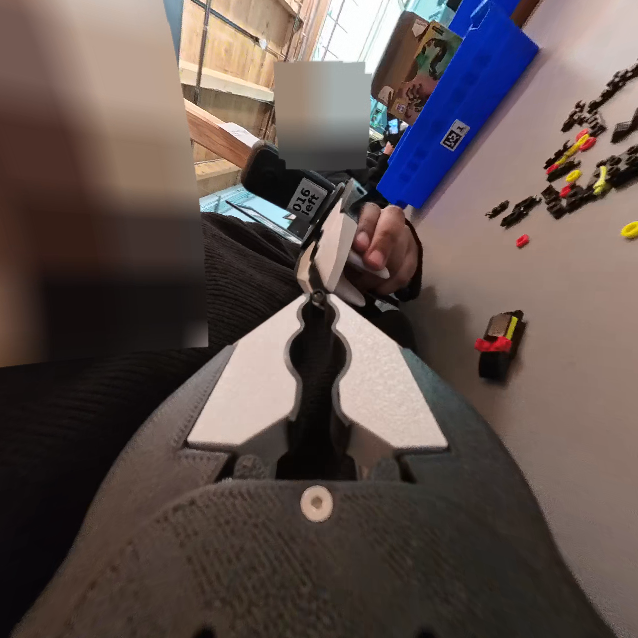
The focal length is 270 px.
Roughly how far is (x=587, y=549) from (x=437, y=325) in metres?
0.189

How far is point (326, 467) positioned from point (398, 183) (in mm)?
531

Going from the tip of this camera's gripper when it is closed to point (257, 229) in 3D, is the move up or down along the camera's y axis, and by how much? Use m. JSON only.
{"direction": "up", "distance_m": 0.129}

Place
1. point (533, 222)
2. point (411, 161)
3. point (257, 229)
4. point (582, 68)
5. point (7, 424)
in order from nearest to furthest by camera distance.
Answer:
point (7, 424) < point (533, 222) < point (582, 68) < point (257, 229) < point (411, 161)

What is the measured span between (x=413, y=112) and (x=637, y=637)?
70.3 cm

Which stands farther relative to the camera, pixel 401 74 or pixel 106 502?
pixel 401 74

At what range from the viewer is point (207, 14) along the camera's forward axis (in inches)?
113.92

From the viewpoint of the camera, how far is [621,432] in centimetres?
10.1

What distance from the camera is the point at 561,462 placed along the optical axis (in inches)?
4.49

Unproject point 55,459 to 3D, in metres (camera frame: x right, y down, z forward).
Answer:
(-0.164, 0.087, 0.166)

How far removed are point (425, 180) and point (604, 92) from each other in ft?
1.133

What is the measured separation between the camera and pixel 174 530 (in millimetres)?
46

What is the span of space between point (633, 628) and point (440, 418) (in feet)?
0.287

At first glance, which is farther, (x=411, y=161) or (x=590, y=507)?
(x=411, y=161)

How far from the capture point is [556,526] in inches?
4.13

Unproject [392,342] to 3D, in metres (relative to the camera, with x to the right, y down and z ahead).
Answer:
(0.027, 0.009, 0.097)

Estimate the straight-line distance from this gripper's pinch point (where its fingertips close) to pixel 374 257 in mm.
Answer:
64

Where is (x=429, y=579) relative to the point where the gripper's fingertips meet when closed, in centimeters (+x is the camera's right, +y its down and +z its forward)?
(1.7, 5.5, -11.1)

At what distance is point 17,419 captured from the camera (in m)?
0.173

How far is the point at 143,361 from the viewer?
212 millimetres

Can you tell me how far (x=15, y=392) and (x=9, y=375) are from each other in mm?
15

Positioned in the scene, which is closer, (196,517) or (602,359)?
(196,517)

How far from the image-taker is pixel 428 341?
0.876 feet

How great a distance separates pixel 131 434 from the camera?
190 millimetres

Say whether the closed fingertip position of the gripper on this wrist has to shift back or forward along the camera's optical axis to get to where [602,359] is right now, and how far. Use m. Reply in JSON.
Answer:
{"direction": "back", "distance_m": 0.034}

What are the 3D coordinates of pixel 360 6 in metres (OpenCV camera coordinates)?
(0.686, -5.134, 4.402)

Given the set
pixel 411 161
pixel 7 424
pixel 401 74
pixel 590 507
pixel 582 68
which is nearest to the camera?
pixel 590 507
